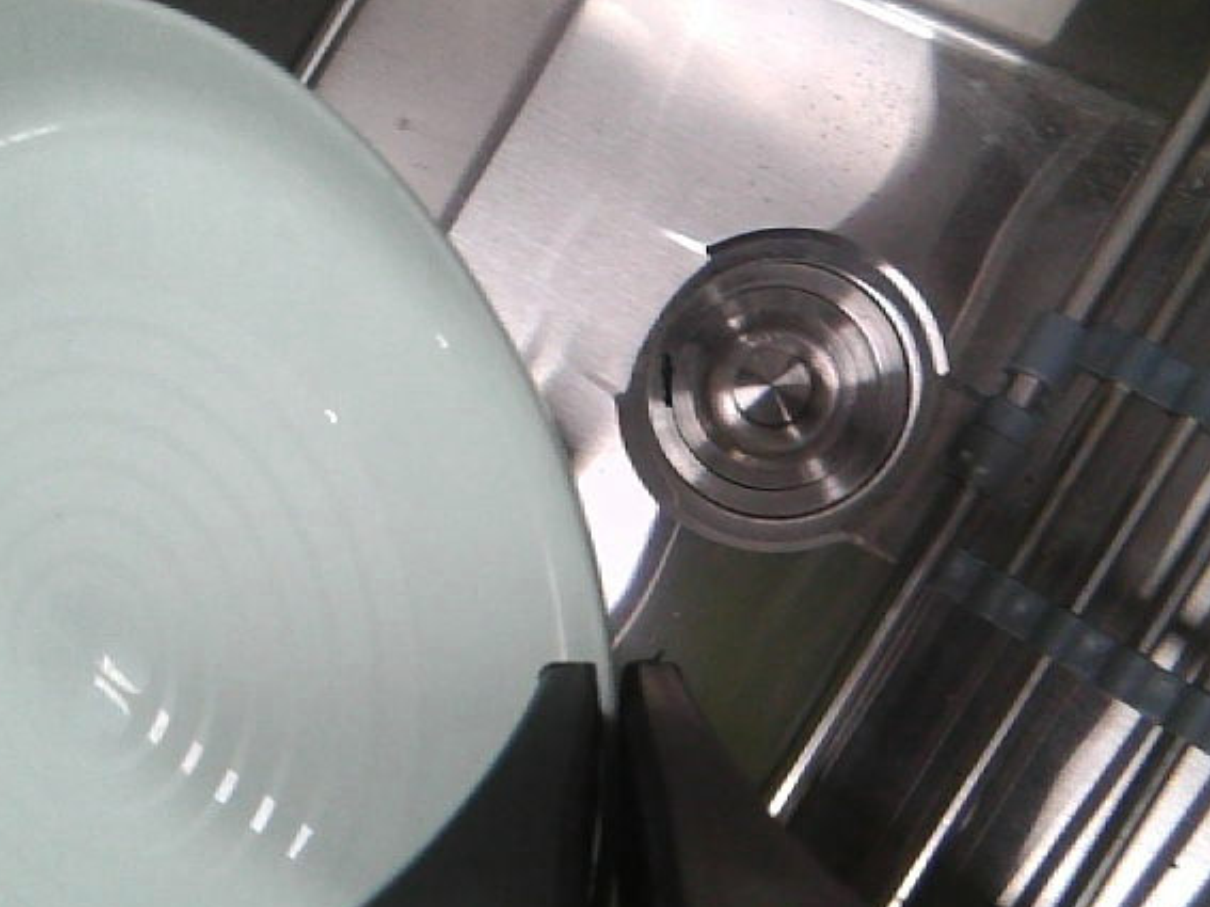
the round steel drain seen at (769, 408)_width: 12 cm
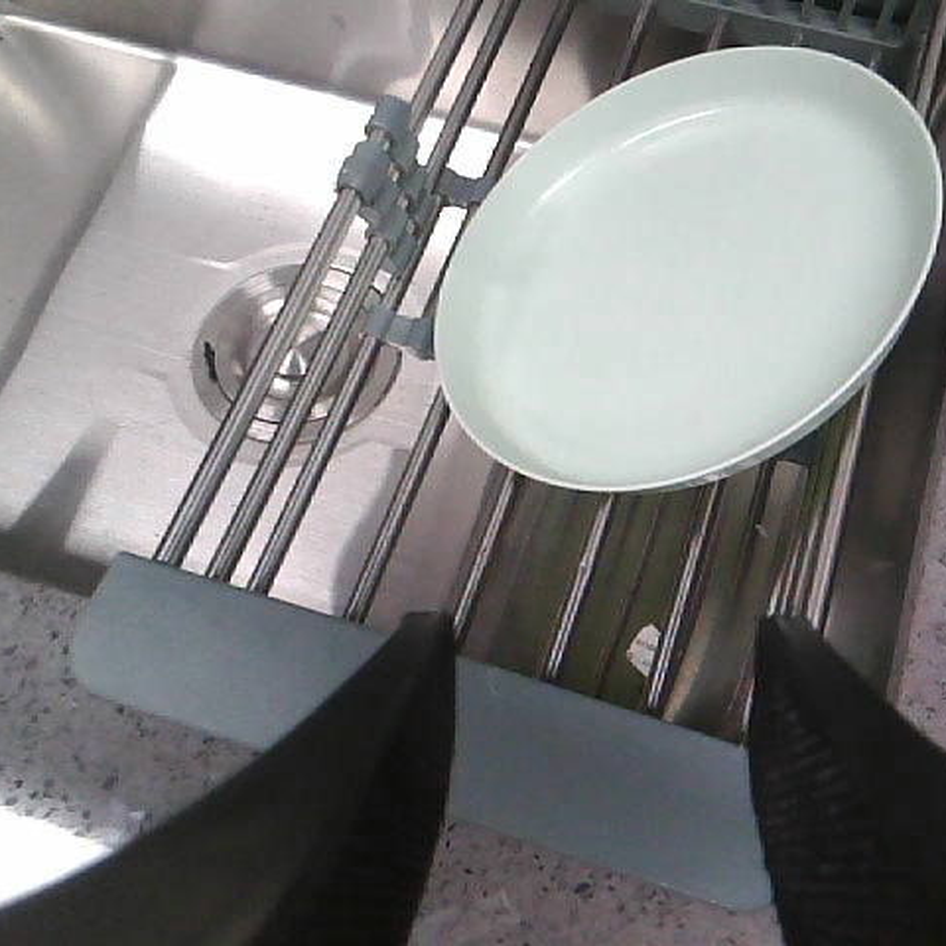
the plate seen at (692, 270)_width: 18 cm
